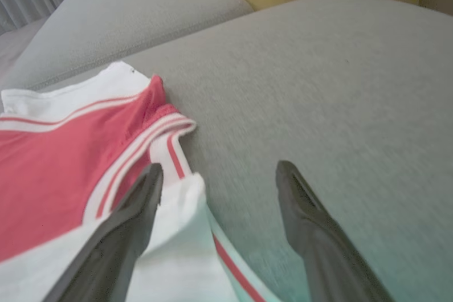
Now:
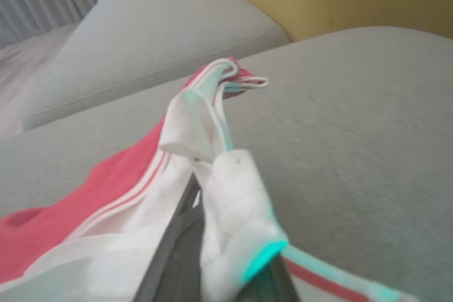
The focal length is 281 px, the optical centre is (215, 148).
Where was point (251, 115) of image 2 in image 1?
[209, 64]
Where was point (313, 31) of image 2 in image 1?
[277, 4]
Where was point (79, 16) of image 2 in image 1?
[53, 8]
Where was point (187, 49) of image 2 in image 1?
[158, 24]
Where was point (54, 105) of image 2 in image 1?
[30, 83]
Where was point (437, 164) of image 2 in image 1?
[357, 83]
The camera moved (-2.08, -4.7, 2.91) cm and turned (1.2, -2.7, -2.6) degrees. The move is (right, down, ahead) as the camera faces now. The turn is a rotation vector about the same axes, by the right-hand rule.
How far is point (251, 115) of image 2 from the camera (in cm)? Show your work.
Match in image 1: (209, 64)
Lens distortion: small
Without the rotation = (209, 64) rotated by (-1.2, 2.7, 2.6) degrees = (226, 70)
Disparity in y = 70 − 115 = -45 px
Pixels from centre = 70 − 148 = -78 px
Depth = (focal length × move down − pixels from centre × move ahead) / disparity = (281 × (-4.7) − (-78) × 2.91) / (-45) = (-1320.7 − (-226.98)) / (-45) = -1093.72 / (-45) = 24.3 cm
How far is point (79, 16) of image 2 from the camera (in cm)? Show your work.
Match in image 1: (53, 8)
Lens distortion: small
Without the rotation = (53, 8) rotated by (-1.2, 2.7, 2.6) degrees = (78, 12)
Disparity in y = 12 − 16 = -4 px, too small to triangulate
Depth ≈ 321.7 cm
